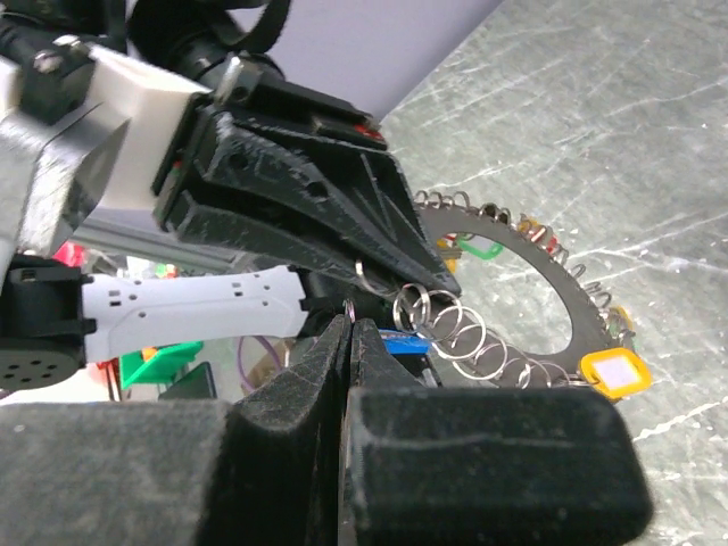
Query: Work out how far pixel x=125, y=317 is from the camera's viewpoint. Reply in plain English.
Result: Seen from the camera, pixel x=125, y=317 lies at a depth of 371 mm.
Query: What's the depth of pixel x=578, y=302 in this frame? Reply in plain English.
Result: The camera sees pixel x=578, y=302 at a depth of 247 mm.
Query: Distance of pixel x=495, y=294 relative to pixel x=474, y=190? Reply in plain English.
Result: The segment joining pixel x=474, y=190 and pixel x=495, y=294 has a length of 131 mm.
